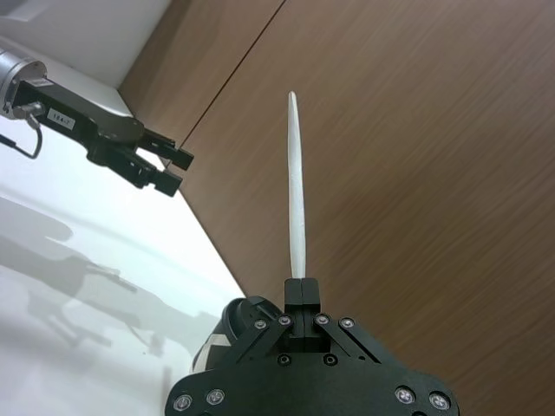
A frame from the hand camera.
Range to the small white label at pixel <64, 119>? About 0.283 meters.
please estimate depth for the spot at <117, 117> About 0.320 meters.
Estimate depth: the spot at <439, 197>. About 0.443 meters.
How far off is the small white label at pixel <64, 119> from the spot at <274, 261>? About 0.374 meters.
